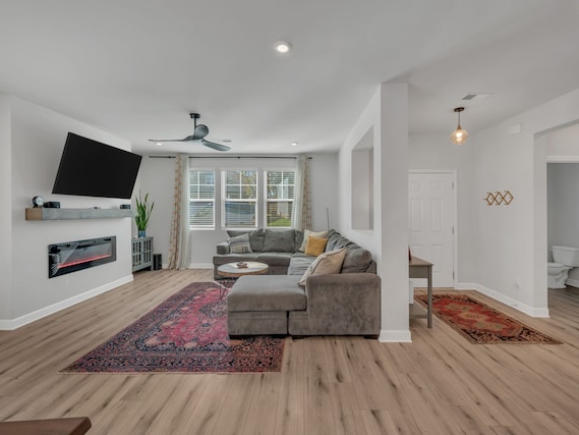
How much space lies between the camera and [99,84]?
3.11 metres

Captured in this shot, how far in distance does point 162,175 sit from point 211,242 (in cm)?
192

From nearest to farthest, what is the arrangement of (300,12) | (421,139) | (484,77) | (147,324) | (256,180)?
(300,12) < (484,77) < (147,324) < (421,139) < (256,180)

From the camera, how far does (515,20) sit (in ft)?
6.46

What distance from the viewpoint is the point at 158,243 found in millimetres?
6840

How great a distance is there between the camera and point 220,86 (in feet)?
10.2

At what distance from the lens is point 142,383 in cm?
233

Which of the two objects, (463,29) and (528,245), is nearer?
(463,29)

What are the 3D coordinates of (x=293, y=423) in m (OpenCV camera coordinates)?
(0.03, 1.30, 1.85)

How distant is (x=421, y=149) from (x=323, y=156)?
7.90 feet

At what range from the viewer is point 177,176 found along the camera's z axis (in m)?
6.66

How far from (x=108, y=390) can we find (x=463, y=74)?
4094 millimetres

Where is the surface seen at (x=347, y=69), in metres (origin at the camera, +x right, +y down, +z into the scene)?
(0.55, -1.39, 2.71)

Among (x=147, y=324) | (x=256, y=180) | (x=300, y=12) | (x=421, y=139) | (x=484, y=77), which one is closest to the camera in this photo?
(x=300, y=12)

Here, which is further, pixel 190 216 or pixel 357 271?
pixel 190 216

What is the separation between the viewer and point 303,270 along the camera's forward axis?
4.44 metres

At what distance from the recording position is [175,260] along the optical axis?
664 cm

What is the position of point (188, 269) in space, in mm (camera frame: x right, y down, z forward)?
(-2272, 1174, 6681)

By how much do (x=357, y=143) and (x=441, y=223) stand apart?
81.3 inches

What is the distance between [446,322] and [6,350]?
15.3 feet

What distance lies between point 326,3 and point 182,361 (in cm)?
302

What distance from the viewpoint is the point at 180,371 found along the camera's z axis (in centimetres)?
249

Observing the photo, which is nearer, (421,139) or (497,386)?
(497,386)
